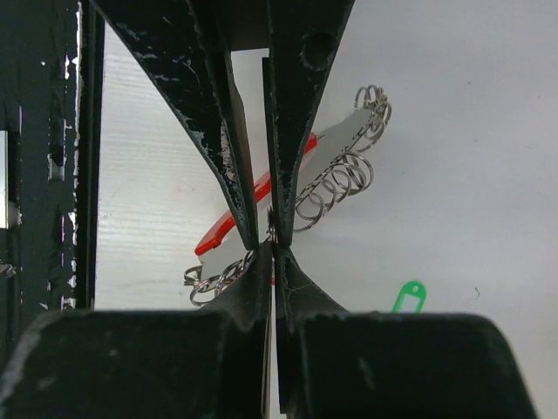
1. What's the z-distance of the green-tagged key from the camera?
About 10.8 inches.
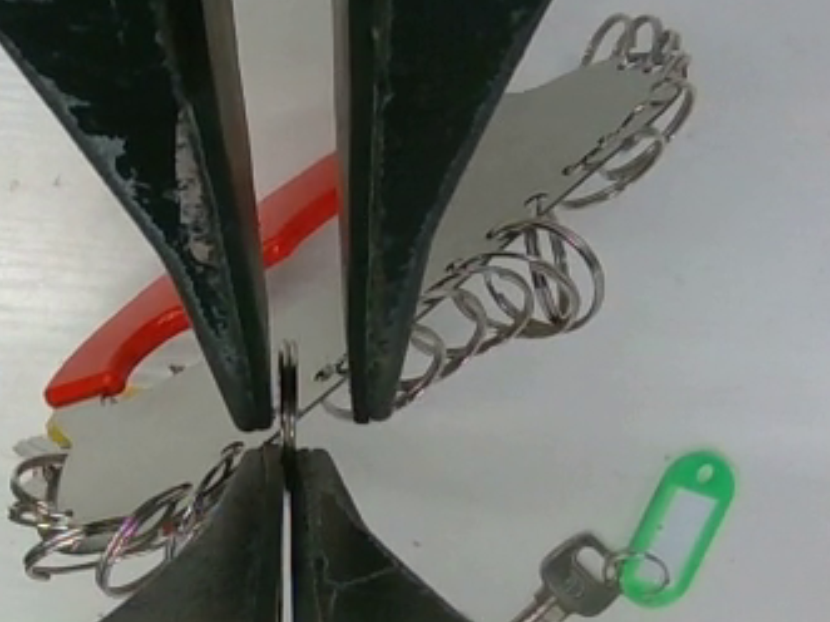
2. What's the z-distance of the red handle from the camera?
About 9.4 inches.
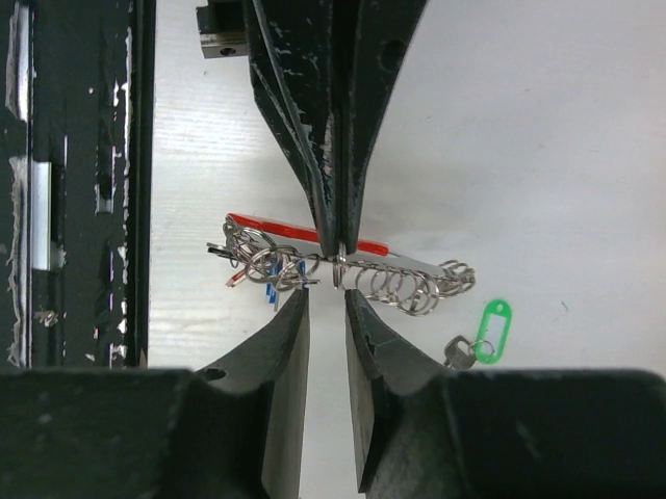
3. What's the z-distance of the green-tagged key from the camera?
About 11.8 inches.
